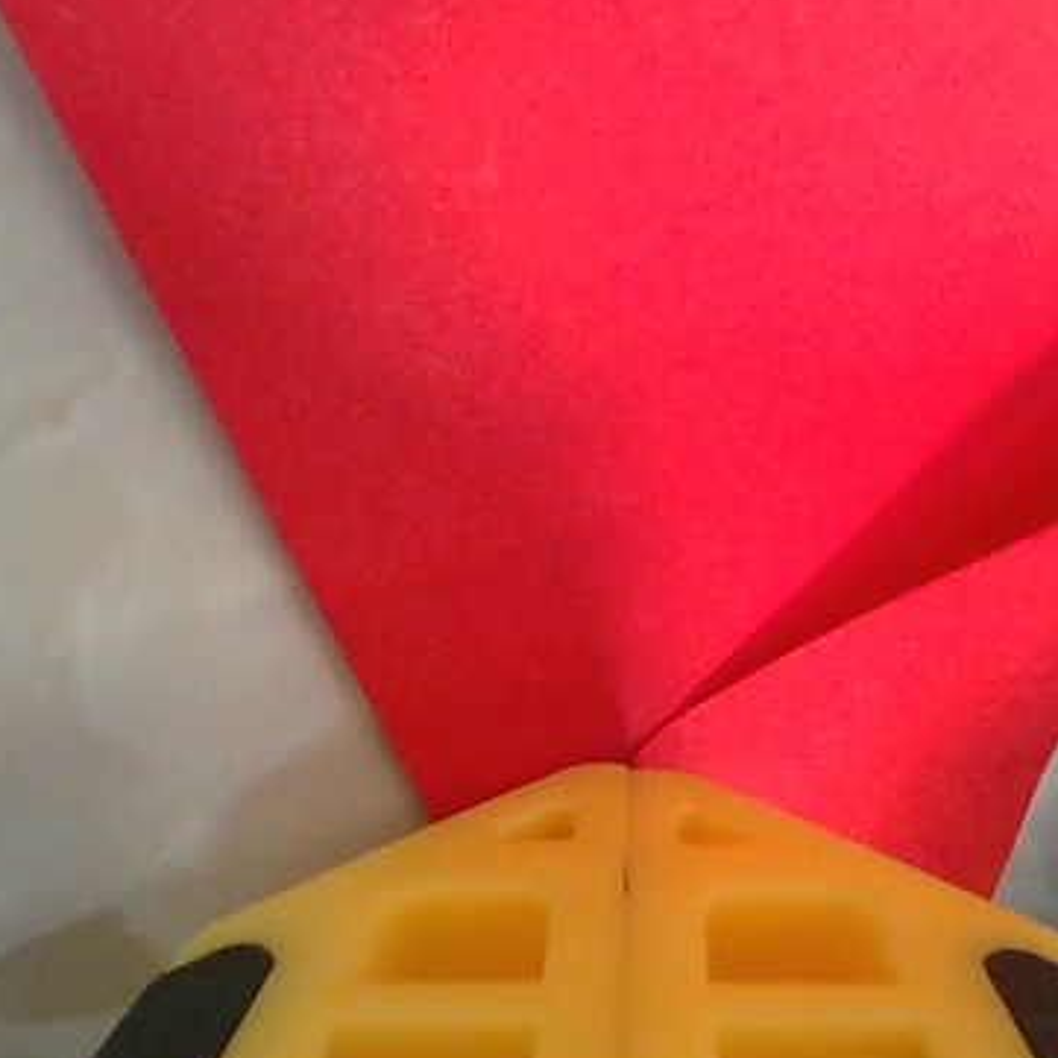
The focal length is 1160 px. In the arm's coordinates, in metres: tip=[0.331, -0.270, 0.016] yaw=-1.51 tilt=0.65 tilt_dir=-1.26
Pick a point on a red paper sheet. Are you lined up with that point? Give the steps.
Red paper sheet: at (643, 133)
Where the gripper would land, going straight down: (615, 816)
Error right in the picture: about 0.002 m
Error up in the picture: about 0.055 m
Picture right, in the arm's axes = (cos(yaw), sin(yaw)) = (cos(-1.51), sin(-1.51)) = (0.061, -0.998)
Picture up, in the arm's axes = (-sin(yaw), cos(yaw)) = (0.998, 0.061)
Move = error right * picture right + error up * picture up = 0.002 * (0.061, -0.998) + 0.055 * (0.998, 0.061) = (0.055, 0.001) m
Target = tip + move = (0.331, -0.270) + (0.055, 0.001) = (0.386, -0.269) m
Length of the move = sqrt(0.055^2 + 0.001^2) = 0.055 m
Lined up (within 0.02 m)? 0.055 >= 0.02, so no
